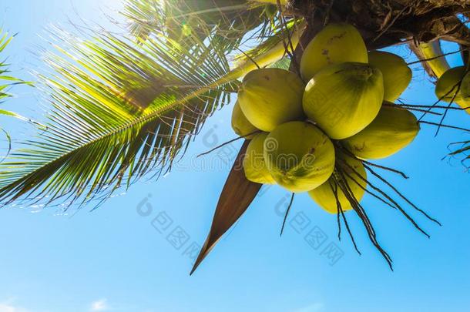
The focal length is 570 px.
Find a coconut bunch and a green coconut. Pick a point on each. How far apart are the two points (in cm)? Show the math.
Coconut bunch: at (324, 119), depth ≈ 148.0 cm
Green coconut: at (344, 98), depth ≈ 142.8 cm
Offset in the image plane ≈ 6.4 cm
Depth offset = 148.0 - 142.8 = 5.2 cm
Total distance = √(offset in the image plane² + depth offset²) = √(6.4² + 5.2²) = 8.2 cm
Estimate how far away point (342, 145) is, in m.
1.601
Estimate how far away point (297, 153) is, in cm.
144.9
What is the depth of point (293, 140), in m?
1.447
